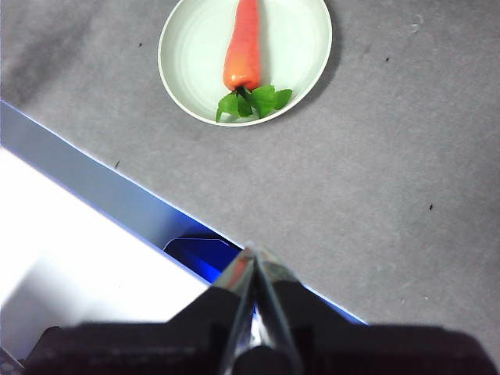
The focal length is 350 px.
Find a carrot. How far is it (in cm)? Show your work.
Pixel: (243, 48)
Opposite edges: (228, 45), (259, 45)
Span in the image = 259 - 228 = 31 px
Real span ~ 3.5 cm
Distance = focal length * real span / span in the image = 350 * 3.5 / 31 = 39.5 cm
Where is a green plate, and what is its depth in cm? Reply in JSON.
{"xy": [194, 55], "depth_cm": 43.3}
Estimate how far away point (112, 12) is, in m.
0.470
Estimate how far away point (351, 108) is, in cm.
38.3
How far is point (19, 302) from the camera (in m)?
0.402
